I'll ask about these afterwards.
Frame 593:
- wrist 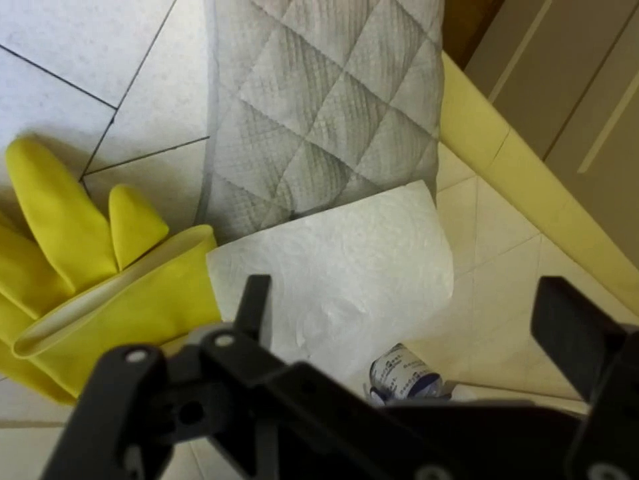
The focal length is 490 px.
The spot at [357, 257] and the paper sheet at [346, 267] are 1.0 cm apart.
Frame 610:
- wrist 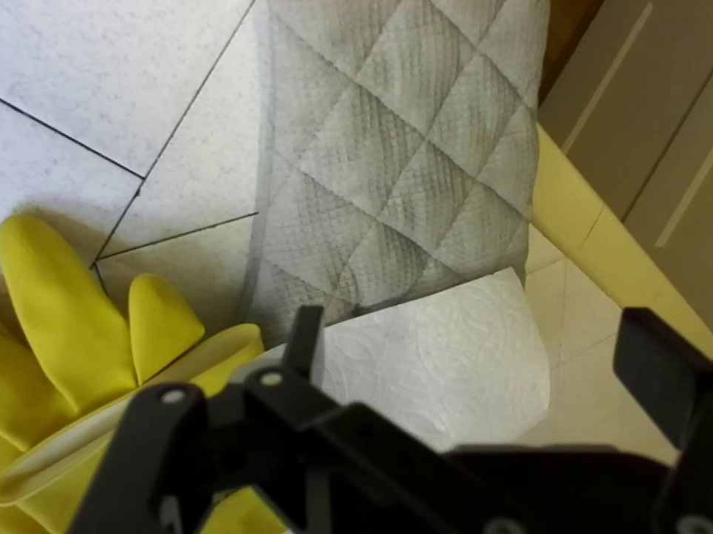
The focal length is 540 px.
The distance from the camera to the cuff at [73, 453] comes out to 23.3 cm.
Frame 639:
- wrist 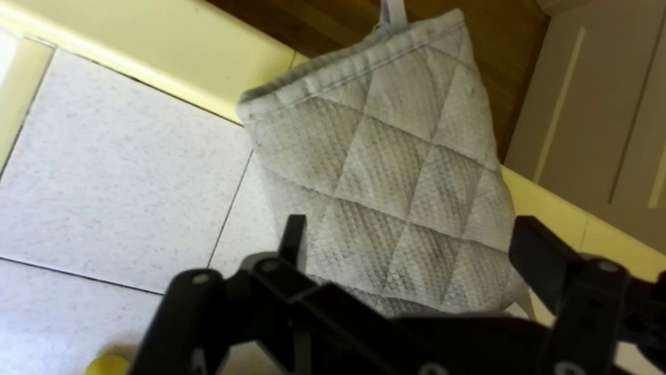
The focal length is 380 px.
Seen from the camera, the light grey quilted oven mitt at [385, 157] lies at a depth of 21.1 cm.
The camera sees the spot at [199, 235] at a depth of 22.3 cm.
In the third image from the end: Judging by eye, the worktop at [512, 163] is 47.3 cm from the camera.
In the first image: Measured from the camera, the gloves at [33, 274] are 25.2 cm away.
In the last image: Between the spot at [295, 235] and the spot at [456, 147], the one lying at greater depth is the spot at [456, 147].
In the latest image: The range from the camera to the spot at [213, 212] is 22.4 cm.
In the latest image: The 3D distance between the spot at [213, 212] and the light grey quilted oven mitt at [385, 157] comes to 10.5 cm.
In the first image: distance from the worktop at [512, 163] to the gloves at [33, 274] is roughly 41.1 cm
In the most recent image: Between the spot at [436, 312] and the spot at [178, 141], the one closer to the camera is the spot at [178, 141].
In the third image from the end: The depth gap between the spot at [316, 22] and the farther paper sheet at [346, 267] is 6.5 cm.
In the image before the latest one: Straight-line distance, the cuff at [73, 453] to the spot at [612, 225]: 40.3 cm.
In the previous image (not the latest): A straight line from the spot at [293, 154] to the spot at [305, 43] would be 4.8 cm long.
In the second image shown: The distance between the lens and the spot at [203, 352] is 25.1 cm.
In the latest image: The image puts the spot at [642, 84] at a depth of 100.5 cm.
